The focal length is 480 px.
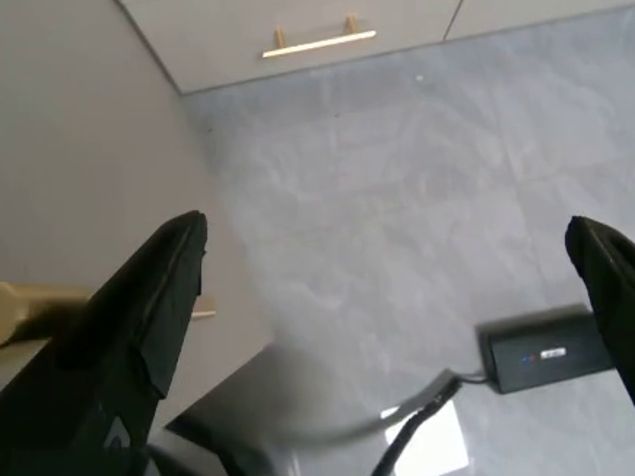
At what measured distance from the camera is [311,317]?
2.558ft

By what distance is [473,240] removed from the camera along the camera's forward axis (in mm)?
785

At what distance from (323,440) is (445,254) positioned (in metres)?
0.359

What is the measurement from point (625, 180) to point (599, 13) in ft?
1.023

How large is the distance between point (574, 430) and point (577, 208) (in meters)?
0.369

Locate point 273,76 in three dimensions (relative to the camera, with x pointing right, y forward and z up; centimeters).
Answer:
(-7.2, 80.5, 27.0)

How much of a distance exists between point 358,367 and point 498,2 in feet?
1.935

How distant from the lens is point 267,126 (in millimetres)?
813

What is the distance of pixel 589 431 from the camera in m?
0.738

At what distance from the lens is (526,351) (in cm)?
71.0

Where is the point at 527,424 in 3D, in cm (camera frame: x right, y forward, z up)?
(33.9, 74.5, -30.0)

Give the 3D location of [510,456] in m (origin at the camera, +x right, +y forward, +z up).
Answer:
(0.310, 0.745, -0.352)

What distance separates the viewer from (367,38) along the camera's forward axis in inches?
25.84

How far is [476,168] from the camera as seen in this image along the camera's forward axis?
2.633ft

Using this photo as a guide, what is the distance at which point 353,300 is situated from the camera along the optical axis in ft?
2.561

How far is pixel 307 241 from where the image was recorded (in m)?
0.795

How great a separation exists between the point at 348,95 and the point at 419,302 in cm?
37.0

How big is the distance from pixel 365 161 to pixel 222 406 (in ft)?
1.517
